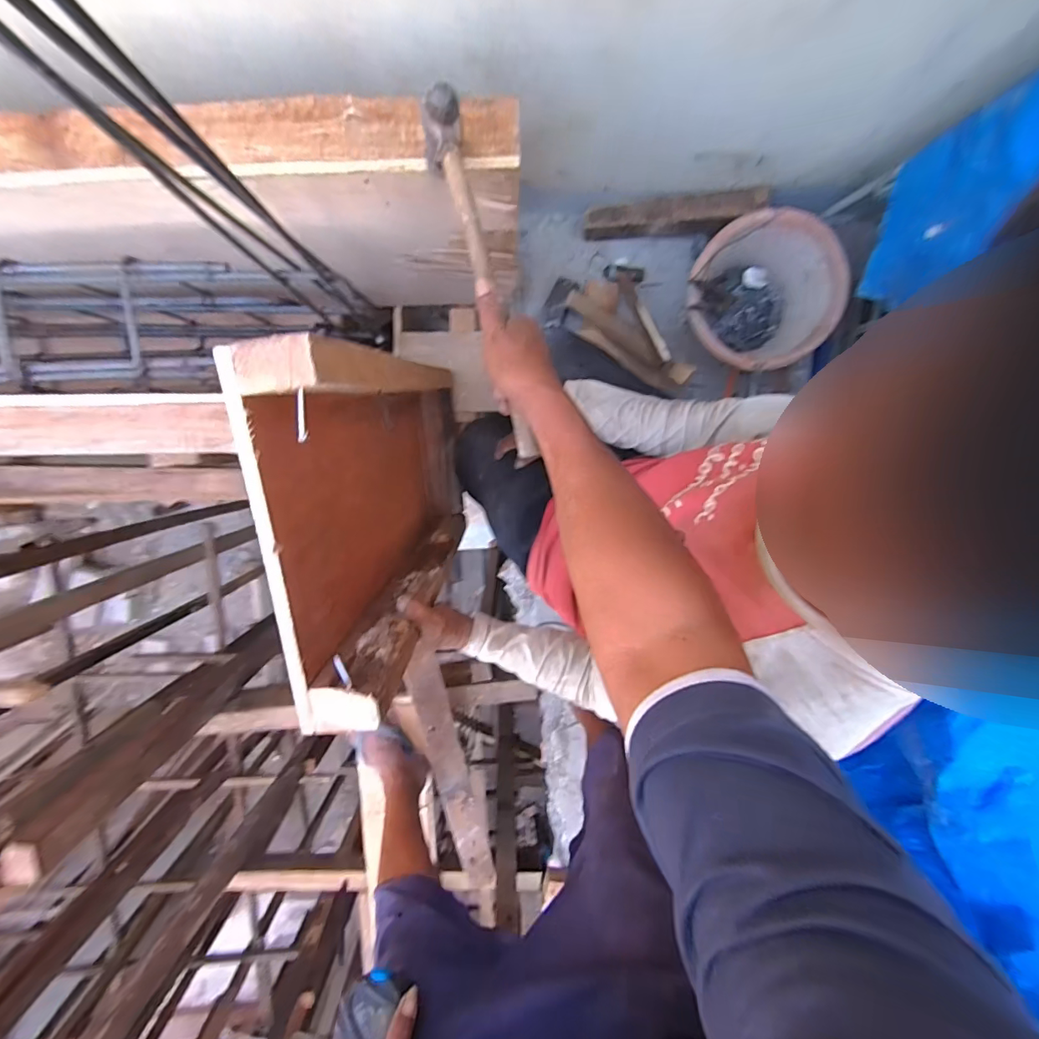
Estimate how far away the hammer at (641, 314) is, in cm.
85.6
